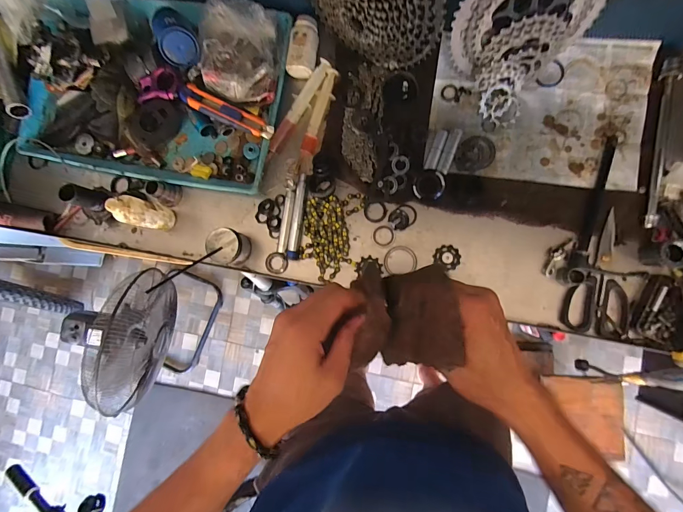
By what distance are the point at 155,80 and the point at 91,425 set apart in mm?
1756

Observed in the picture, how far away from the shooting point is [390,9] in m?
0.408

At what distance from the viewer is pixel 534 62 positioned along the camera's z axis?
0.449 metres

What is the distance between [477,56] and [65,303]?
1606mm

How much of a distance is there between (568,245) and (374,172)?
29.9 centimetres

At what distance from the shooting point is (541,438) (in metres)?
0.265

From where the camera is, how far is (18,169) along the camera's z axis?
623mm

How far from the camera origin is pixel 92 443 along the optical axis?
1.586 meters

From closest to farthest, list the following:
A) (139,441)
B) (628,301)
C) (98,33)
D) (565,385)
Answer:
(628,301) → (98,33) → (565,385) → (139,441)

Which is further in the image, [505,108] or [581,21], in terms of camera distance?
[505,108]

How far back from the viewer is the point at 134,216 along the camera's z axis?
0.490 meters

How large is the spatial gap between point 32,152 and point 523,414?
2.774ft

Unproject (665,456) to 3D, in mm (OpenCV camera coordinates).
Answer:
(1200, 745, 1254)

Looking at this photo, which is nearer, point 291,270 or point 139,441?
point 291,270

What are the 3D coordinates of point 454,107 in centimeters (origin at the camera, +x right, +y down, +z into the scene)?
(17.2, -22.5, 51.4)

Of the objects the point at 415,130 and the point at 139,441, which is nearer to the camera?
the point at 415,130

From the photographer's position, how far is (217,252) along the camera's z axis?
53.3 cm

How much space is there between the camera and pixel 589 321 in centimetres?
47.8

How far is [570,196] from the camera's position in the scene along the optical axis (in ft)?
1.601

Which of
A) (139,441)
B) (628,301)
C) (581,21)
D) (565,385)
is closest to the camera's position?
(581,21)

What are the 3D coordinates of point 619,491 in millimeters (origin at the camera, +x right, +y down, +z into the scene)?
(208, 176, 253)

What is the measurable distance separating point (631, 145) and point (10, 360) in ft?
8.007

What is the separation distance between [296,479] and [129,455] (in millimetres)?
1626
